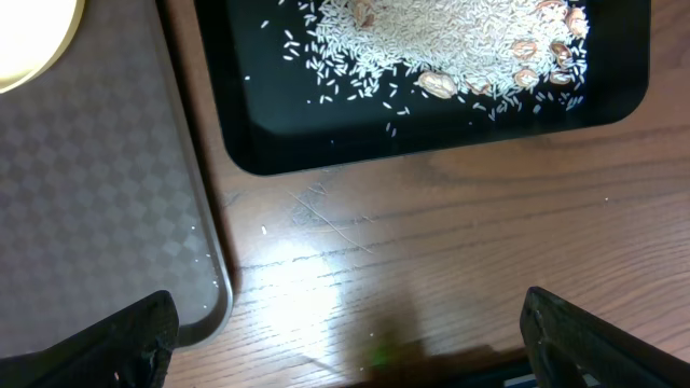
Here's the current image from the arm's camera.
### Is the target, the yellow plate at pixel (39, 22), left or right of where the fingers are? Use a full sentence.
To grasp the yellow plate at pixel (39, 22), the jaws have to slide left.

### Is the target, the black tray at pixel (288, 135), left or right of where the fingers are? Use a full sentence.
To grasp the black tray at pixel (288, 135), the jaws have to slide left.

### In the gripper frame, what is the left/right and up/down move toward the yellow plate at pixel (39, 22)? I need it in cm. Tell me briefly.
Move 20.7 cm left and 7.9 cm up.

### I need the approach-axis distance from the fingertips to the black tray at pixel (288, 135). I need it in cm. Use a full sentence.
The forward offset of the black tray at pixel (288, 135) from the gripper's fingertips along the tool axis is 18.2 cm.

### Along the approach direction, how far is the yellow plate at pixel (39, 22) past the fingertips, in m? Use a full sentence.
The approach-axis offset between the TCP and the yellow plate at pixel (39, 22) is 0.190 m.

